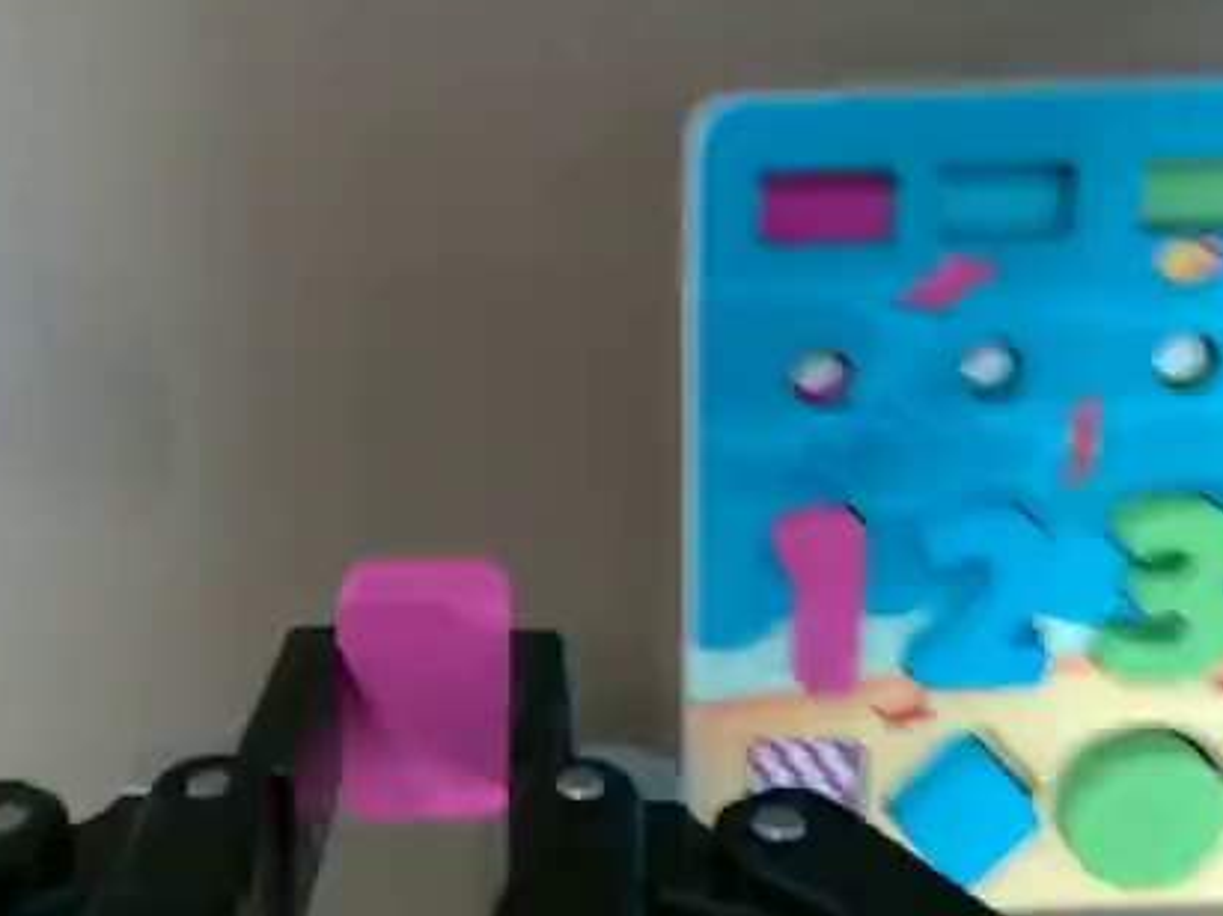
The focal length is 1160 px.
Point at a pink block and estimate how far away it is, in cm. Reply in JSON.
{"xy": [421, 629], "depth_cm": 14.7}
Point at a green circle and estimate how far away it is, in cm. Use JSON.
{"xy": [1144, 813], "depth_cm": 24.2}
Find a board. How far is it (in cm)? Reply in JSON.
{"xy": [1063, 367], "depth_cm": 22.4}
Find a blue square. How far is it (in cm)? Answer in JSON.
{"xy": [965, 813], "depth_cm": 24.2}
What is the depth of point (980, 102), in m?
0.211
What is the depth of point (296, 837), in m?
0.118
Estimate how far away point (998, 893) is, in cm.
25.1
